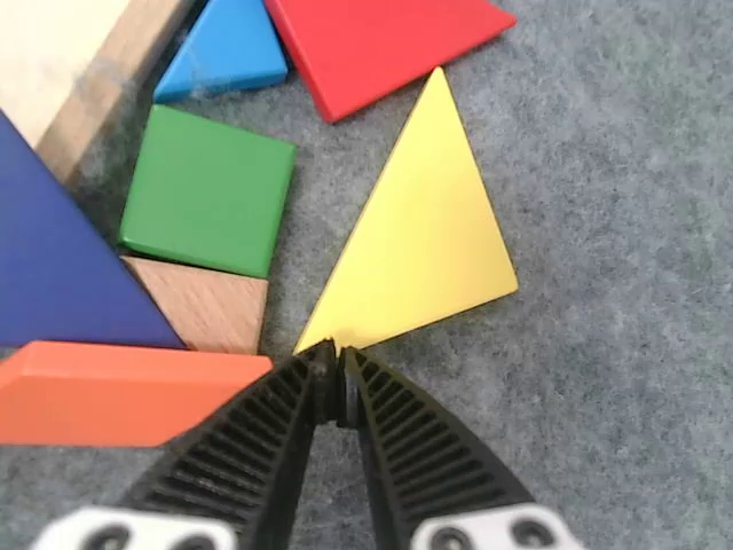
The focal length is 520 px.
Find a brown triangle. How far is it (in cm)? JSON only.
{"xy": [217, 311], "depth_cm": 12.5}
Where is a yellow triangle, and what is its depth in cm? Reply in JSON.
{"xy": [419, 236], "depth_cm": 14.2}
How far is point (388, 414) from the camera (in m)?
0.105
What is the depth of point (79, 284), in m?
0.112
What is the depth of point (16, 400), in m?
0.103
